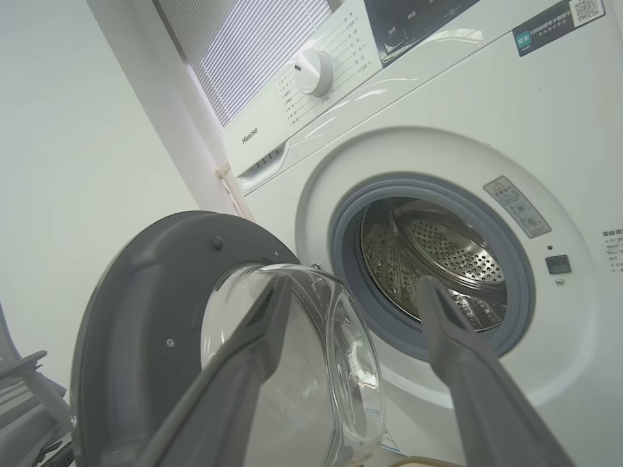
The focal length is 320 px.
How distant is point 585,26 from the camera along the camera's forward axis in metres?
0.235

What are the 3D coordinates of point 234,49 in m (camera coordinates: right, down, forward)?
(-0.488, -1.179, 2.200)

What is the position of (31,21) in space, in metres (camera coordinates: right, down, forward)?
(-1.308, -0.990, 1.630)

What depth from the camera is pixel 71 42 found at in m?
1.752

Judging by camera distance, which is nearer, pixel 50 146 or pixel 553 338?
pixel 553 338

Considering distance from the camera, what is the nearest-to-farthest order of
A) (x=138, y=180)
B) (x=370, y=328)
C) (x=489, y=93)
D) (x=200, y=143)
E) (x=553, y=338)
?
(x=489, y=93) → (x=553, y=338) → (x=370, y=328) → (x=138, y=180) → (x=200, y=143)

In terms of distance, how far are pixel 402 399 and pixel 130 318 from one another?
524 mm

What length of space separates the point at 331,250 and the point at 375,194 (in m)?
0.159

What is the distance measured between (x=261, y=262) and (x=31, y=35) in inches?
76.09

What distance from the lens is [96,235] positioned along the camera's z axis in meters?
1.514

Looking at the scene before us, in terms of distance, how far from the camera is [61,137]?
1.558 m

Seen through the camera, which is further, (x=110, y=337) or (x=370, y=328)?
(x=370, y=328)

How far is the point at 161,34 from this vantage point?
2641 mm

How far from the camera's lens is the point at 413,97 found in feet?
1.167

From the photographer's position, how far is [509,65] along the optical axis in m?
0.281

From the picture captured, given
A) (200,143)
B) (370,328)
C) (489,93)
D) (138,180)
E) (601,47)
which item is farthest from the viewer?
(200,143)

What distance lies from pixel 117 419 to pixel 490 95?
1.368 feet

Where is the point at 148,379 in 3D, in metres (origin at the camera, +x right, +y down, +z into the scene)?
(-0.126, 0.113, 0.252)

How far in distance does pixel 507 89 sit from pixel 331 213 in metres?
0.312

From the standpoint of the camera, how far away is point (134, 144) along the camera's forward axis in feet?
5.919

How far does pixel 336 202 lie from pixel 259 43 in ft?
6.016

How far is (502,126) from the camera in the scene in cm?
30.3
